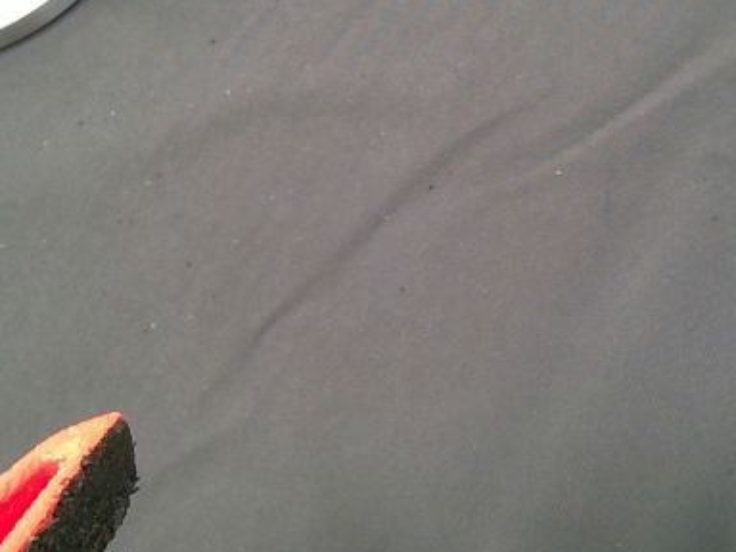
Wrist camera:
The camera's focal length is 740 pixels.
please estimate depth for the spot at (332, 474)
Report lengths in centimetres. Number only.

18.6

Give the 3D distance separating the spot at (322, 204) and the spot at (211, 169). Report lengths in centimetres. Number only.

3.2

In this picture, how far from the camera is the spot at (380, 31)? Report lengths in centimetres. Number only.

20.3

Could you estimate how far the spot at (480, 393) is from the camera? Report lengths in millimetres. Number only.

186

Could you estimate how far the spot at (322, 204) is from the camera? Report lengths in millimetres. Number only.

196

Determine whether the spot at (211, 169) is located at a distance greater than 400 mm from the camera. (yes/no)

no

